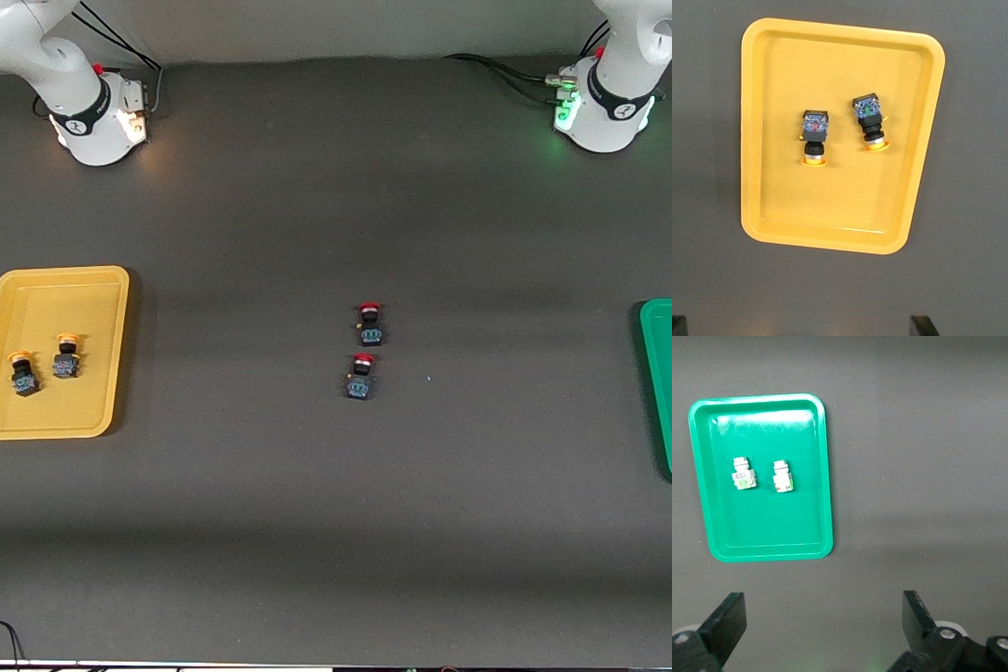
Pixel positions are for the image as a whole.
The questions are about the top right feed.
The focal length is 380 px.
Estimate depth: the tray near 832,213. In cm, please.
61.9 centimetres
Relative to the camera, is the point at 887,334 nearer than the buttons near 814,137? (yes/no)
no
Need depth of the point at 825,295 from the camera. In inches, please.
26.7 inches
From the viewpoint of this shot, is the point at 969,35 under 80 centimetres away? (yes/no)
yes
